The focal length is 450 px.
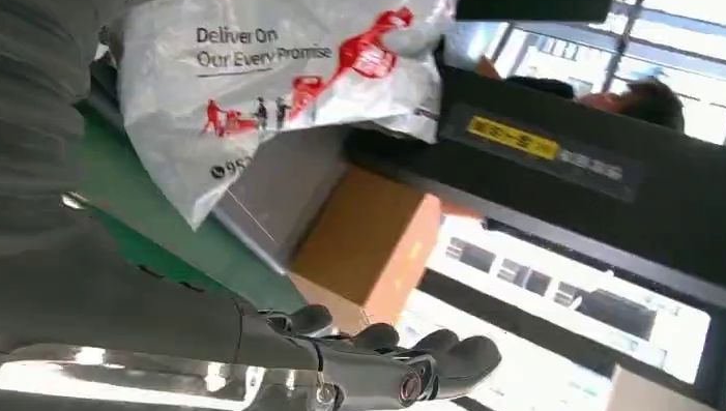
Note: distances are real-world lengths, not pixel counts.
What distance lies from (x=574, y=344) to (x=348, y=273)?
2695mm

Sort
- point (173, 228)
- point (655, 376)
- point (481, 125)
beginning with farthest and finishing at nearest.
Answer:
1. point (655, 376)
2. point (481, 125)
3. point (173, 228)

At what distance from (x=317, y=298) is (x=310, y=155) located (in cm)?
21.3

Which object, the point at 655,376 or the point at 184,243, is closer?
the point at 184,243

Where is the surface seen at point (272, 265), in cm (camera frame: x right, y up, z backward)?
(-9.7, -6.5, -48.8)

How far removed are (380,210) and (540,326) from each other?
267.2 centimetres

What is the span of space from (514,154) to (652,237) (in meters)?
0.154

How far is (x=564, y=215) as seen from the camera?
43.5 cm

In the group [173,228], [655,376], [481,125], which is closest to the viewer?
[173,228]

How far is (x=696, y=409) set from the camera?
2.108 meters

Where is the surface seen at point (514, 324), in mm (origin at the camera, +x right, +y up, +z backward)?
(999, -787, -2891)

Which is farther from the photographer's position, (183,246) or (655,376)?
(655,376)

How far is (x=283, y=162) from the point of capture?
0.425 metres

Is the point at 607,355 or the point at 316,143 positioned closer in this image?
the point at 316,143

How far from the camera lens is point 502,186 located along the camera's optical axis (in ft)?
1.514

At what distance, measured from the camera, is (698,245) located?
1.292ft

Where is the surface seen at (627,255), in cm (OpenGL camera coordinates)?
(25.1, -4.7, -41.1)

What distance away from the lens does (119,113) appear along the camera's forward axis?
10.47 inches

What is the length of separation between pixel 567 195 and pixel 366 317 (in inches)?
10.69

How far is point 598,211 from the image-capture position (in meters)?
0.428

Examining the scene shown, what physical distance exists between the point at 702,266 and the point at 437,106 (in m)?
0.300

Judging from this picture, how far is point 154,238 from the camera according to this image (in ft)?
1.221

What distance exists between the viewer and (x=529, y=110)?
0.489 meters
